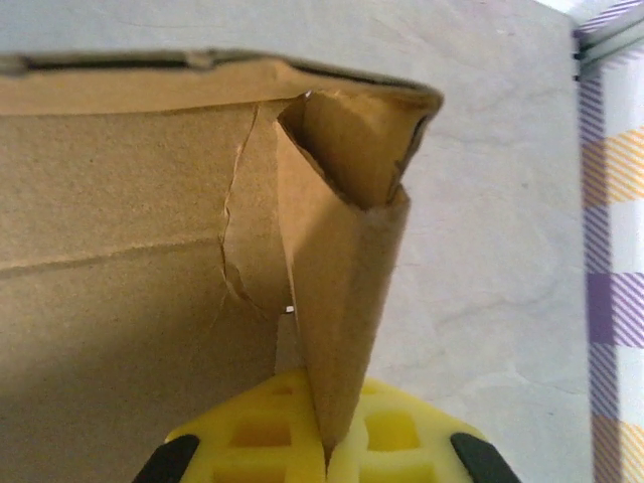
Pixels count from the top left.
With the surface at column 445, row 338 as zero, what's the depth of the surface at column 560, row 27?
Subtracting the depth of the surface at column 445, row 338 from that of the surface at column 560, row 27 gives 11.6 centimeters.

Where along the depth axis is the surface at column 556, row 122, counting from the camera?
The surface at column 556, row 122 is at a depth of 45.2 centimeters.

Taking depth into account, what's the distance between the surface at column 555, row 324 and the surface at column 560, row 27?
distance from the surface at column 555, row 324 to the surface at column 560, row 27 is roughly 35.3 centimeters

Hey, which is nearer the camera, the surface at column 501, row 234 or the surface at column 621, row 387?
Checking the surface at column 501, row 234 against the surface at column 621, row 387, the one with less depth is the surface at column 501, row 234.

Please identify which of the surface at column 555, row 324 and the surface at column 411, row 368 is nearest the camera.
Of the surface at column 555, row 324 and the surface at column 411, row 368, the lower depth value goes to the surface at column 411, row 368.

